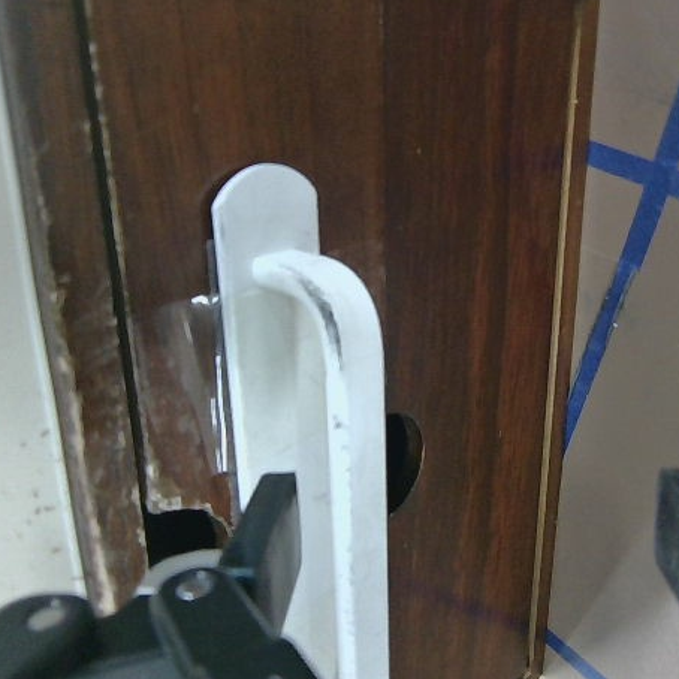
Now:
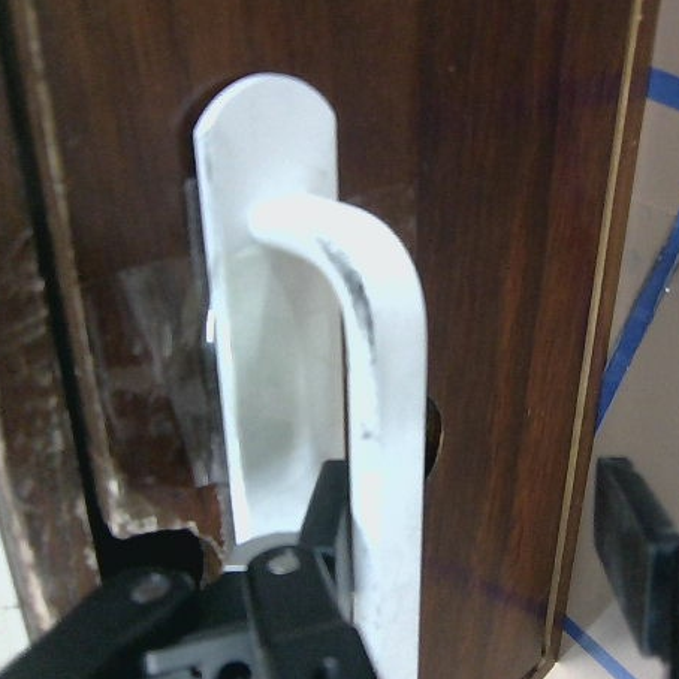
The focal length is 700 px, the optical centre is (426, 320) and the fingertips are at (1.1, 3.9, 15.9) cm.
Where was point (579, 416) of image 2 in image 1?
[547, 438]
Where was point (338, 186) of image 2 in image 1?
[320, 243]
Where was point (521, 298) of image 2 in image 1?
[487, 334]
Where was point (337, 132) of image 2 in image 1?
[318, 203]
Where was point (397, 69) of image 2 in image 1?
[365, 154]
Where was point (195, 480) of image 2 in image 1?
[211, 470]
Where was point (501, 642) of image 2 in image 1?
[486, 652]
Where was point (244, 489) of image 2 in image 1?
[248, 479]
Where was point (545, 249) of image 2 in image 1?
[506, 292]
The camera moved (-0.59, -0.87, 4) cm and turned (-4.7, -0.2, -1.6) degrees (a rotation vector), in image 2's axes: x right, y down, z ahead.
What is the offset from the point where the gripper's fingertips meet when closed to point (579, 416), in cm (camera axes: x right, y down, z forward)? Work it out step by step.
Match in image 1: (547, 438)
Lens distortion: small
With the camera's turn undone = (547, 438) rotated by (4.7, 0.2, 1.6) degrees = (546, 383)
Parallax in x = 546 − 579 = -33 px
Pixels from centre = 546 − 426 = 120 px
Depth = (focal length × move right − pixels from centre × move ahead) ÷ parallax = (700 × (-0.59) − 120 × 4) ÷ (-33) = (-413 − 480) ÷ (-33) = -893 ÷ (-33) = 27.1 cm
Right of the camera = (x − centre x) × depth ÷ focal length = (579 − 426) × 27.1 ÷ 700 = 5.9 cm
Down from the camera = (y − centre y) × depth ÷ focal length = (416 − 320) × 27.1 ÷ 700 = 3.7 cm
Offset = (right, down, depth) − fingertips = (5.9, 3.7, 27.1) − (1.1, 3.9, 15.9) = (4.8, -0.2, 11.2) cm
Between the fingers? no
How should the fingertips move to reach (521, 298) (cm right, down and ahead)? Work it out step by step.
Match in image 1: (487, 334)
Lens distortion: small
With the camera's turn undone = (487, 334) rotated by (4.7, 0.2, 1.6) degrees = (490, 278)
Parallax in x = 490 − 521 = -31 px
Pixels from centre = 490 − 426 = 64 px
Depth = (focal length × move right − pixels from centre × move ahead) ÷ parallax = (700 × (-0.59) − 64 × 4) ÷ (-31) = (-413 − 256) ÷ (-31) = -669 ÷ (-31) = 21.6 cm
Right of the camera = (x − centre x) × depth ÷ focal length = (521 − 426) × 21.6 ÷ 700 = 2.9 cm
Down from the camera = (y − centre y) × depth ÷ focal length = (298 − 320) × 21.6 ÷ 700 = -0.7 cm
Offset = (right, down, depth) − fingertips = (2.9, -0.7, 21.6) − (1.1, 3.9, 15.9) = (1.8, -4.6, 5.7) cm
Between the fingers? no
